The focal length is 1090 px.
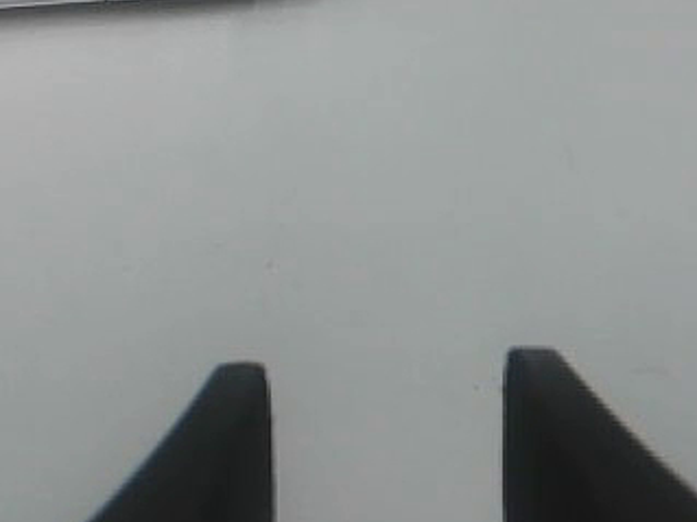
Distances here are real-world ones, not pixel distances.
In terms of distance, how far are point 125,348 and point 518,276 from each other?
154 millimetres

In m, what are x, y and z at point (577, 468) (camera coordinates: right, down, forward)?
(0.019, 0.017, 0.092)

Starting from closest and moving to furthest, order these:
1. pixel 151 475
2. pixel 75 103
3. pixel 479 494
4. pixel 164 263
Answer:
pixel 151 475
pixel 479 494
pixel 164 263
pixel 75 103

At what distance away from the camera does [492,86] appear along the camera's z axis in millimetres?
480

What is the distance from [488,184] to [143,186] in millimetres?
148

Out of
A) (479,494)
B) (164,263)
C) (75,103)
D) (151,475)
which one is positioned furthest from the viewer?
(75,103)

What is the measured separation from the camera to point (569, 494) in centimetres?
9.2

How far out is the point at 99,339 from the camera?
1.414 ft

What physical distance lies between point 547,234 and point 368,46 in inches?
5.25

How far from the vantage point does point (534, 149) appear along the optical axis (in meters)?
0.46

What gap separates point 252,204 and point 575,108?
0.14m

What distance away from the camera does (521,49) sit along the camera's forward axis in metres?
0.49

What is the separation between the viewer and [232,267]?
44.2 centimetres

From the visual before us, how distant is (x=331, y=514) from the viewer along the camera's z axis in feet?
1.25

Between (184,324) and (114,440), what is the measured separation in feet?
0.17

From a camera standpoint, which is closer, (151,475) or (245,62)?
(151,475)

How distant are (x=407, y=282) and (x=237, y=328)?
0.223ft

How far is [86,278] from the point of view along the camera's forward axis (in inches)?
17.64

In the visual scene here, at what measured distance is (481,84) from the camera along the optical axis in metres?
0.48

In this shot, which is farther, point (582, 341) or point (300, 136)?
point (300, 136)

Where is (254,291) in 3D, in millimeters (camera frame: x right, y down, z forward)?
(-37, 12, 434)

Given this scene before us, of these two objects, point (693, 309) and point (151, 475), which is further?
point (693, 309)

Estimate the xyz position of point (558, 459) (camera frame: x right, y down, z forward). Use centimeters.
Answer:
(1.8, 1.7, 9.5)
